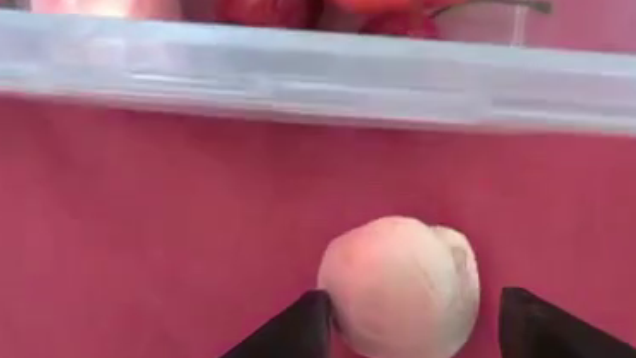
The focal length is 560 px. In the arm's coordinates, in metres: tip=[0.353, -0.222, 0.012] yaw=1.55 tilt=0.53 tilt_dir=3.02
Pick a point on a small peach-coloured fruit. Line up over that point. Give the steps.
Small peach-coloured fruit: at (402, 293)
Where the gripper would land: (411, 313)
Offset right in the image ≈ -0.002 m
Offset up in the image ≈ 0.003 m
Image right, in the arm's axes = (cos(yaw), sin(yaw)) = (cos(1.55), sin(1.55)) = (0.021, 1.000)
Image up, in the arm's axes = (-sin(yaw), cos(yaw)) = (-1.000, 0.021)
Move = offset right * image right + offset up * image up = -0.002 * (0.021, 1.000) + 0.003 * (-1.000, 0.021) = (-0.003, -0.002) m
New position = tip + move = (0.353, -0.222) + (-0.003, -0.002) = (0.350, -0.224) m
Distance to move = sqrt((-0.003)^2 + (-0.002)^2) = 0.004 m
Lined up before moving (within 0.02 m)? 0.004 < 0.02, so yes
